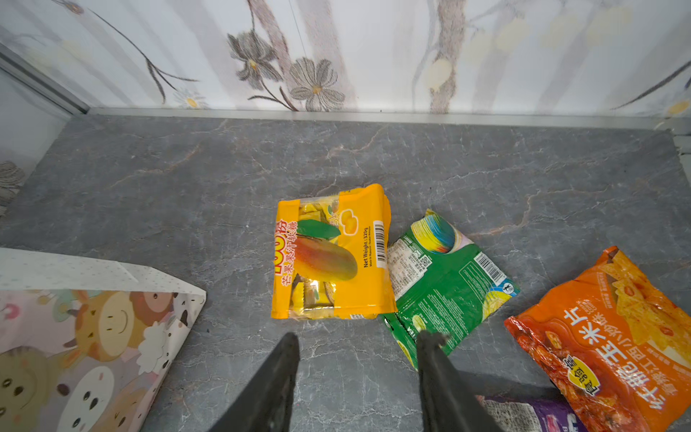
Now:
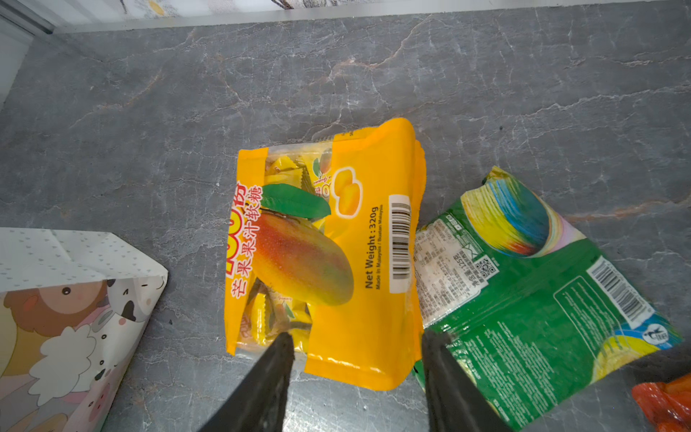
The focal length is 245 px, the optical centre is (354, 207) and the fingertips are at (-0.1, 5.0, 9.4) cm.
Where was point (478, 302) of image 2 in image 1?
[422, 280]
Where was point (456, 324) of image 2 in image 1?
[412, 294]
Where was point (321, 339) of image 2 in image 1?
[342, 298]
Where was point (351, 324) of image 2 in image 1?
[357, 287]
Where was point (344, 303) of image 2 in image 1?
[352, 277]
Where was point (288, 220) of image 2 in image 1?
[314, 240]
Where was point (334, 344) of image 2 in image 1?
[349, 298]
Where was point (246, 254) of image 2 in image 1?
[289, 261]
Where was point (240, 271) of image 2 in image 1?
[286, 271]
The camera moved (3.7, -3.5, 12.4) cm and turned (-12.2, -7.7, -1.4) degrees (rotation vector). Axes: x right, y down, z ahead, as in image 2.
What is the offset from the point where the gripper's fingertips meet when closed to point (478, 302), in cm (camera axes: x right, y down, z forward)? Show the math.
In image 1: (422, 280)
Lens distortion: small
Corrected for the turn = (422, 280) rotated by (12.2, 7.7, 1.4) degrees = (454, 230)
Disparity in y = 230 - 302 = -72 px
Pixels from centre = 230 - 207 = 23 px
Depth = (focal length × move down - pixels from centre × move ahead) / disparity = (245 × (-3.5) - 23 × 12.4) / (-72) = (-857.5 - 285.2) / (-72) = -1142.7 / (-72) = 15.9 cm
Right of the camera ≈ 8.1 cm
Down from the camera ≈ 5.7 cm
From the fingertips = (right, down, depth) - fingertips = (8.1, 5.7, 15.9) - (-0.1, 5.0, 9.4) = (8.2, 0.7, 6.5) cm
Is that point where the fingertips would close? no
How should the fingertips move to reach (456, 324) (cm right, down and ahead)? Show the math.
In image 1: (412, 294)
Lens distortion: small
Corrected for the turn = (412, 294) rotated by (12.2, 7.7, 1.4) degrees = (443, 243)
Disparity in y = 243 - 324 = -81 px
Pixels from centre = 243 - 207 = 36 px
Depth = (focal length × move down - pixels from centre × move ahead) / disparity = (245 × (-3.5) - 36 × 12.4) / (-81) = (-857.5 - 446.4) / (-81) = -1303.9 / (-81) = 16.1 cm
Right of the camera ≈ 6.7 cm
Down from the camera ≈ 7.2 cm
From the fingertips = (right, down, depth) - fingertips = (6.7, 7.2, 16.1) - (-0.1, 5.0, 9.4) = (6.8, 2.2, 6.7) cm
Is that point where the fingertips would close? no
